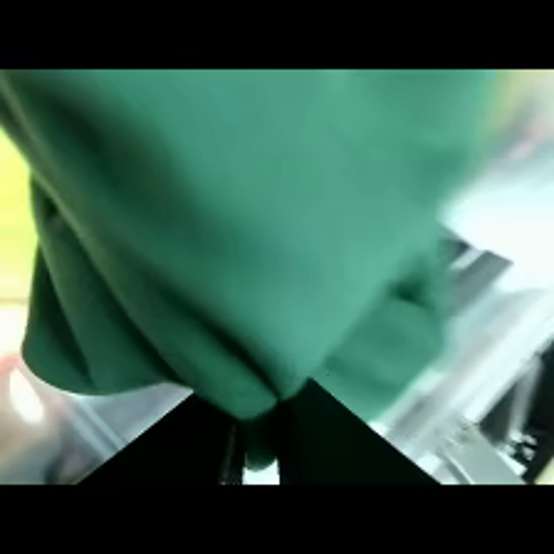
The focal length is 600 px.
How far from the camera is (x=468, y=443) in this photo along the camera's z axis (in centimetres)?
42.1

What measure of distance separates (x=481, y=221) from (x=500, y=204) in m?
0.02

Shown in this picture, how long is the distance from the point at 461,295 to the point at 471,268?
1.9 cm

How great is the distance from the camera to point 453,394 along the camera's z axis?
0.44m

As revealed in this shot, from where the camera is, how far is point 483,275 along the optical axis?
390 millimetres

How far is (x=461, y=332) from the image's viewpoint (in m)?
0.40

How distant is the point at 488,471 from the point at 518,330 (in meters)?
0.13

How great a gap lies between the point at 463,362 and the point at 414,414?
55mm

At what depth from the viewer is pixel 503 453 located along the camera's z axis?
0.56 meters

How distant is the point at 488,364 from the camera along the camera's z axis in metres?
0.46

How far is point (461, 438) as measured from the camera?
42.3 cm

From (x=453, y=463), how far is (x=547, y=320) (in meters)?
0.16

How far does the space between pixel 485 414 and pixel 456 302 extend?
15.8cm

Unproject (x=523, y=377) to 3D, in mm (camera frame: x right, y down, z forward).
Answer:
(220, 75, 493)

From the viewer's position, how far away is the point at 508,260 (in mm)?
404

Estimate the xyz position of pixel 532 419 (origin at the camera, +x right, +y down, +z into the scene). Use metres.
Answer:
(0.254, 0.123, 0.549)

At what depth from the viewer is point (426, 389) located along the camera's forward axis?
411 millimetres

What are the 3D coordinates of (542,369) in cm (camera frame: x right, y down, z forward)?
(24.4, 7.2, 51.0)
